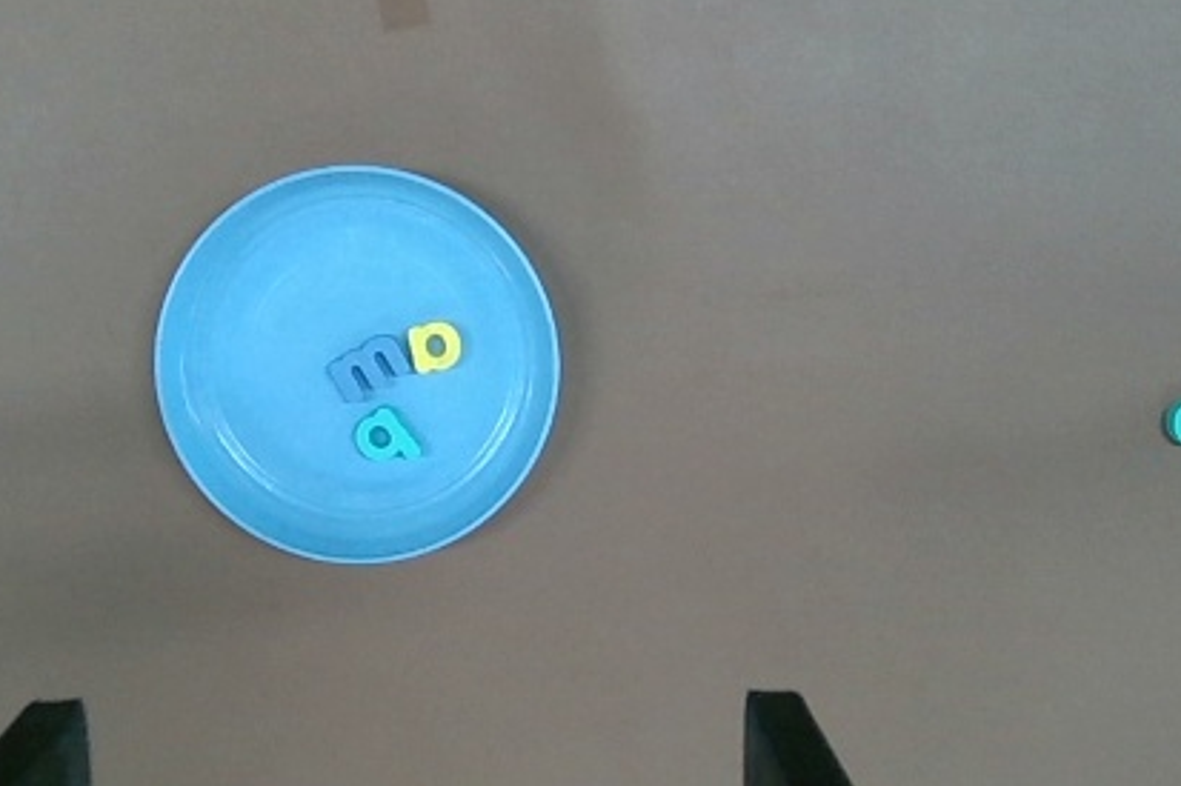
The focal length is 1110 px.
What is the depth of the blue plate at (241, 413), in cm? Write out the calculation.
True size ≈ 19.9 cm
Edge pixels: (155, 365), (561, 365)
Size in pixels = 561 - 155 = 406 px
Distance = focal length * true size / size in pixels = 1110 * 19.9 / 406 = 54.4 cm
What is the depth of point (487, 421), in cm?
56.5
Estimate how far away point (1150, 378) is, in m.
0.57
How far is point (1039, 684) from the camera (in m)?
0.59
